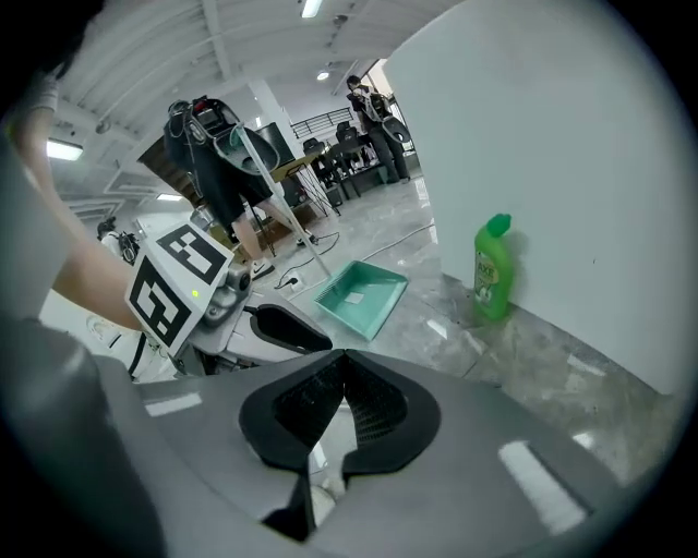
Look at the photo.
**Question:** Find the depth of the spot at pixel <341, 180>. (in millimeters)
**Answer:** 2482 mm.

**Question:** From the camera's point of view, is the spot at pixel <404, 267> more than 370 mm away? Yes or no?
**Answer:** Yes

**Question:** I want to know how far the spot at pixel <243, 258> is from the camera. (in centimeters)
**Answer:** I'd say 231.0 cm.

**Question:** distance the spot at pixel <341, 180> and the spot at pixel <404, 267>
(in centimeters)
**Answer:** The distance is about 246.9 cm.

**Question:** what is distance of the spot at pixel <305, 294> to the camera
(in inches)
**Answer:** Depth: 28.3 in.

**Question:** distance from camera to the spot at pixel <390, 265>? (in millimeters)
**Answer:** Depth: 621 mm.

